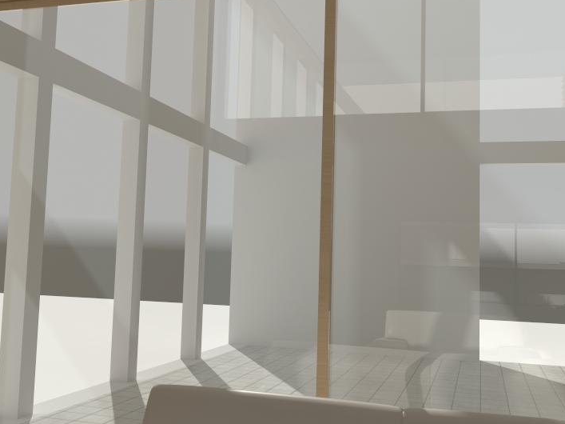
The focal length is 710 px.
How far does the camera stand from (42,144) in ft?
12.0

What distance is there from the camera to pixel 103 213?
11.6 ft

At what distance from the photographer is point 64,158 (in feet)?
11.9

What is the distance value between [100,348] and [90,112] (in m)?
1.19

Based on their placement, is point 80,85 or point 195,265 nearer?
point 195,265

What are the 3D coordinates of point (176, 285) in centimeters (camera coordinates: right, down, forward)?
(-51, 35, 340)

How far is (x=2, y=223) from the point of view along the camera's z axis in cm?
368

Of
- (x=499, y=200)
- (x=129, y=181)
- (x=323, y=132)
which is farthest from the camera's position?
(x=129, y=181)

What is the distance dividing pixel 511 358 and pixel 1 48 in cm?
299

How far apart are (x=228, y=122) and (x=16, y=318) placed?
4.90 ft

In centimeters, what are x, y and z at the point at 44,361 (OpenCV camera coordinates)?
(-120, 75, 356)

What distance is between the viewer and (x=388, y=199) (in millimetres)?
3133

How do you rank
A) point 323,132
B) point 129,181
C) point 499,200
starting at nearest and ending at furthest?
point 499,200 → point 323,132 → point 129,181

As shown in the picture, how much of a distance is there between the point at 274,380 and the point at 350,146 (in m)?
1.11

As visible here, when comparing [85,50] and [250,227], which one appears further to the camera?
[85,50]

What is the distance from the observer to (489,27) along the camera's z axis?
3.07m

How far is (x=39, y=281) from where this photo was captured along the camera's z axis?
142 inches

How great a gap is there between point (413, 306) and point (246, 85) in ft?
4.22

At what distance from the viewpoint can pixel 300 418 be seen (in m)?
2.33

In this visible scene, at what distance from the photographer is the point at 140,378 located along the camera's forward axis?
341cm

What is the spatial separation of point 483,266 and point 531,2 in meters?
1.14

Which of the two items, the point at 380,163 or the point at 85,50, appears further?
the point at 85,50

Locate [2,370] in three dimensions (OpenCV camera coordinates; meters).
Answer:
(-1.44, 0.82, 3.62)
